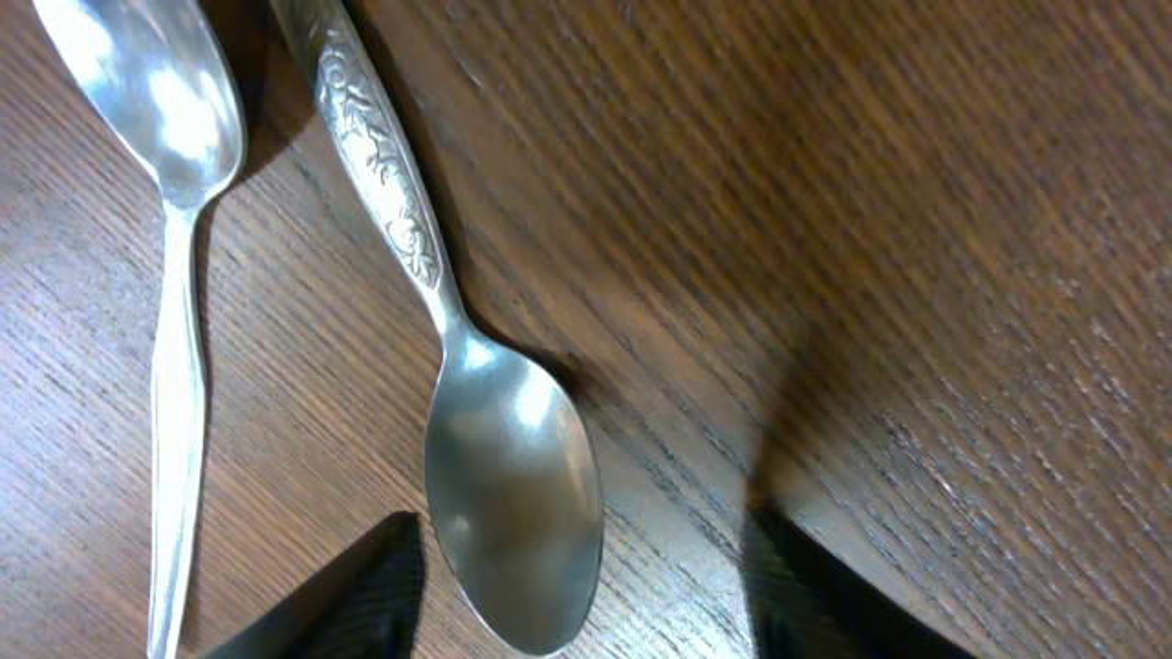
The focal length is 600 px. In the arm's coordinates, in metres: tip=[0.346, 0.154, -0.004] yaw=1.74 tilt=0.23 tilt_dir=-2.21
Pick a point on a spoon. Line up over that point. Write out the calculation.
Spoon: pixel (136, 44)
Going straight down, the gripper lands at: (584, 530)
Gap right in the image ≈ -0.063 m
Gap up in the image ≈ 0.074 m
Image right, in the arm's axes = (cos(yaw), sin(yaw)) = (cos(1.74), sin(1.74)) = (-0.168, 0.986)
Image up, in the arm's axes = (-sin(yaw), cos(yaw)) = (-0.986, -0.168)
Move = gap right * image right + gap up * image up = -0.063 * (-0.168, 0.986) + 0.074 * (-0.986, -0.168) = (-0.062, -0.075) m
Target = tip + move = (0.346, 0.154) + (-0.062, -0.075) = (0.284, 0.079) m
Length of the move = sqrt((-0.062)^2 + (-0.075)^2) = 0.097 m
Already lined up (within 0.02 m)? 0.097 >= 0.02, so no
